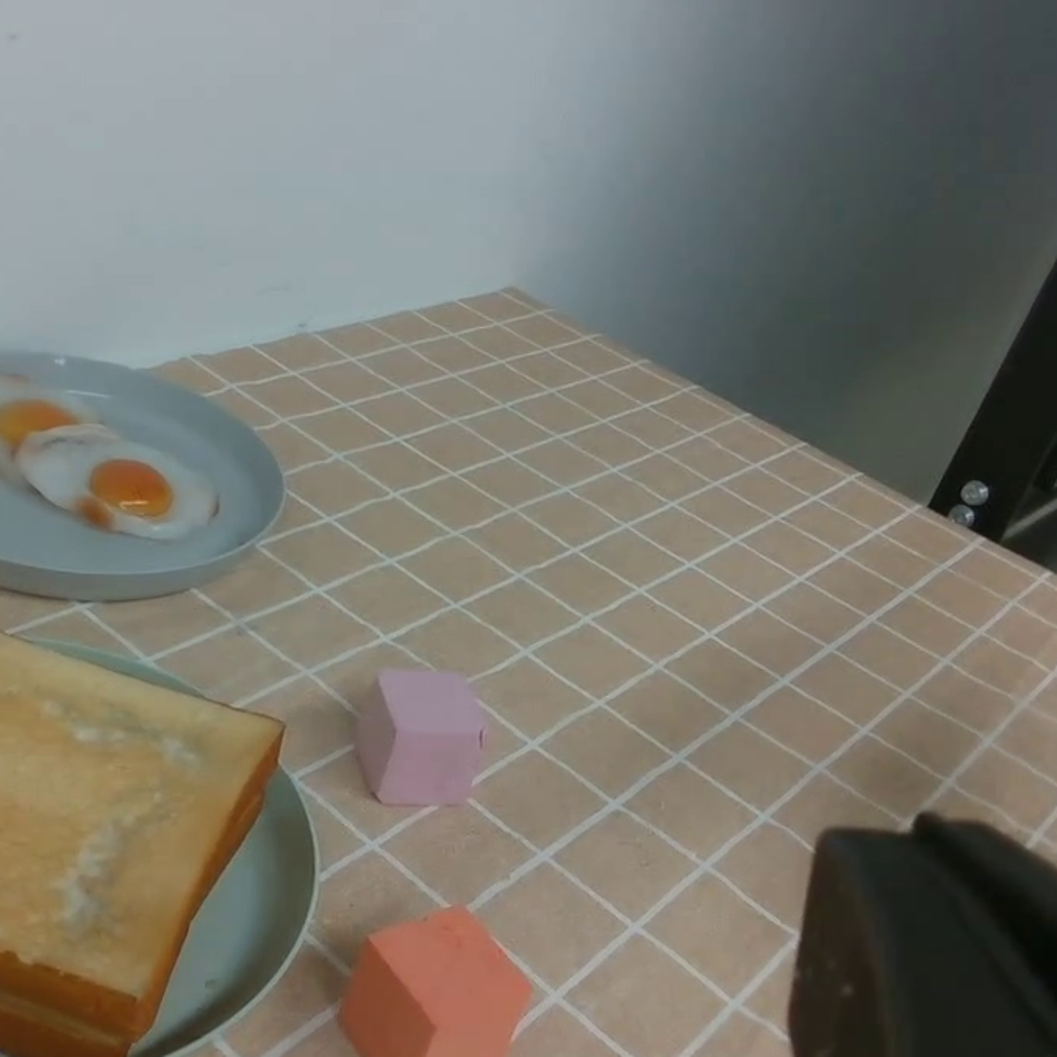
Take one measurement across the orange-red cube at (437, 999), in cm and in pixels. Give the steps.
Actual span ≈ 5.0 cm
Edge pixels: (360, 1053), (505, 952)
Span in pixels = sqrt((505 - 360)^2 + (1053 - 952)^2) = 177 px
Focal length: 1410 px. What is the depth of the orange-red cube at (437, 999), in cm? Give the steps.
Distance = focal length * actual span / span in pixels = 1410 * 5.0 / 177 = 39.8 cm
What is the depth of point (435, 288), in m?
0.91
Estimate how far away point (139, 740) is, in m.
0.42
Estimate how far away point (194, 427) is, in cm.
68.0
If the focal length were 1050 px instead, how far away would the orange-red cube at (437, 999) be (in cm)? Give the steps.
Distance = focal length * actual span / span in pixels = 1050 * 5.0 / 177 = 29.7 cm
